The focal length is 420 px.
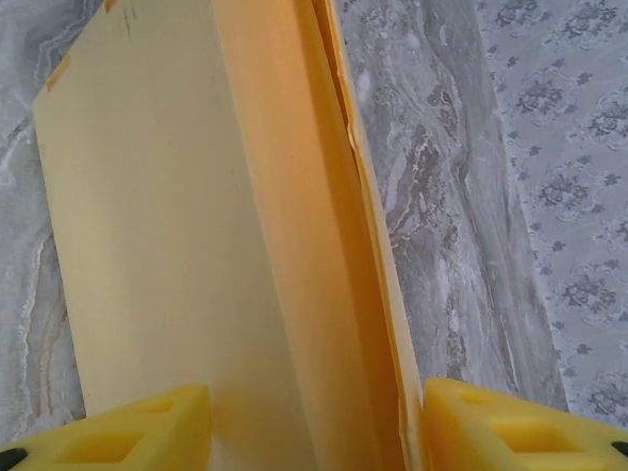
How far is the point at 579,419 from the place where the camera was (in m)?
0.069

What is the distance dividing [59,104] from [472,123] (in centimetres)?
38.5

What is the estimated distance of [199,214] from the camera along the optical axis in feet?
0.298

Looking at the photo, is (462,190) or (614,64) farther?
(614,64)

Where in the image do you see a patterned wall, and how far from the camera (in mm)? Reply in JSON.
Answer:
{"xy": [597, 148], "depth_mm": 446}

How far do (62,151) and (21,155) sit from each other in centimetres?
2.6

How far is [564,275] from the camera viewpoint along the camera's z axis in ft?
1.530

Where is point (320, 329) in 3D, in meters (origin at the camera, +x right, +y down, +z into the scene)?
(0.001, 0.018, 0.078)

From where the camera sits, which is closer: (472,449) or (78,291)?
(472,449)

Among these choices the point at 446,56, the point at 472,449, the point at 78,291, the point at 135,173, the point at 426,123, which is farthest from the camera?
the point at 446,56

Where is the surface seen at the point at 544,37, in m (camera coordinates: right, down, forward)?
(0.268, -0.230, 0.485)

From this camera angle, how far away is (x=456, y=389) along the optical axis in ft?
0.273

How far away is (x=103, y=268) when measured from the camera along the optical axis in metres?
0.122

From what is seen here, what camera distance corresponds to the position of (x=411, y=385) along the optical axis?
0.080 meters

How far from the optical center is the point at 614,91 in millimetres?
436

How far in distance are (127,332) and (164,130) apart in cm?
5.8

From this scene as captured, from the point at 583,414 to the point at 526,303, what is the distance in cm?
15.8

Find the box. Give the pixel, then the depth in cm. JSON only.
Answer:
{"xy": [183, 255], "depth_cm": 9.6}

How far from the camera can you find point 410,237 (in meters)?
0.300
